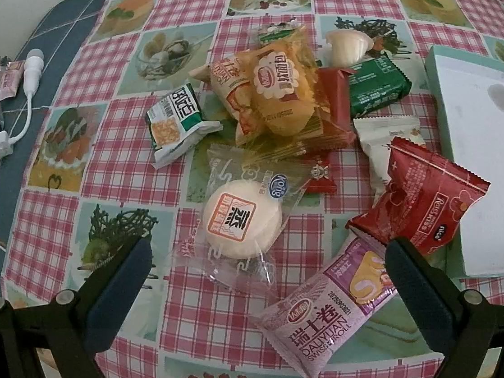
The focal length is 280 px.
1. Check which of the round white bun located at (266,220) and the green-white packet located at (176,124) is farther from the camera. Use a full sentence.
Between the round white bun located at (266,220) and the green-white packet located at (176,124), the more distant from the lens is the green-white packet.
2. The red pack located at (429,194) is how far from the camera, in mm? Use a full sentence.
From the viewpoint of this photo, the red pack located at (429,194) is 145 millimeters away.
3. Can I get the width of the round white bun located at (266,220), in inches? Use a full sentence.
The estimated width of the round white bun located at (266,220) is 2.1 inches.
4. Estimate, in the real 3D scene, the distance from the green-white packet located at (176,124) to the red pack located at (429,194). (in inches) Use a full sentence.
The segment joining the green-white packet located at (176,124) and the red pack located at (429,194) has a length of 8.0 inches.
